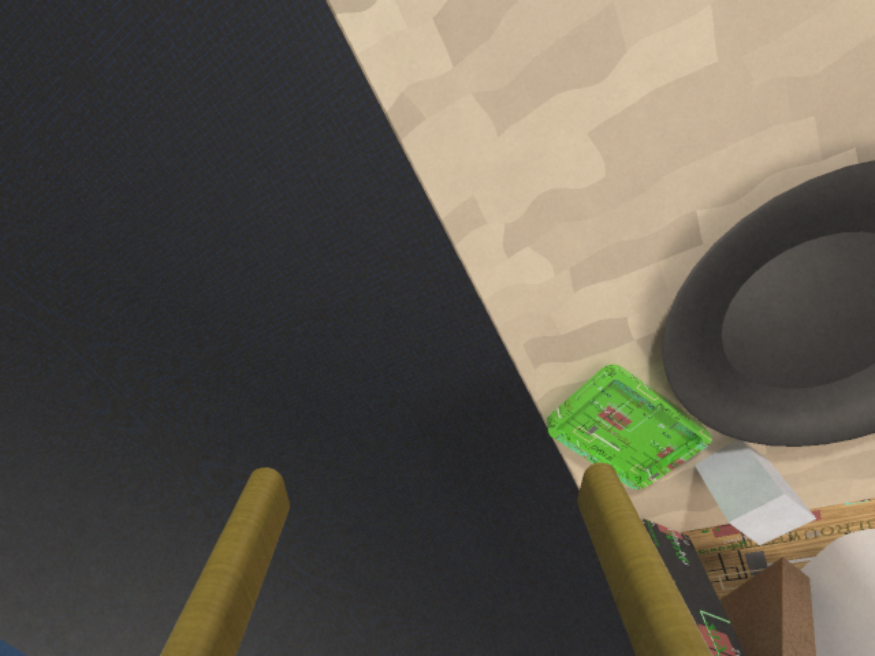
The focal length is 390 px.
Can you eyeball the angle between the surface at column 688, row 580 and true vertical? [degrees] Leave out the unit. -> 0
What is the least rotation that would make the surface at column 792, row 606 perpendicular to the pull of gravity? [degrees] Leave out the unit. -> 90
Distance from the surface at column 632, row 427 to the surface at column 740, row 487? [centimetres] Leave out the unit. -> 8.6
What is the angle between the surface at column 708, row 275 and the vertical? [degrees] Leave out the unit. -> 72
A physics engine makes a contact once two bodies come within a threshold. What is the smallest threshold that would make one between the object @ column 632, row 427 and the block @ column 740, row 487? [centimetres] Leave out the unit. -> 2.2
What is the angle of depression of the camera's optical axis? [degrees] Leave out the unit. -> 62
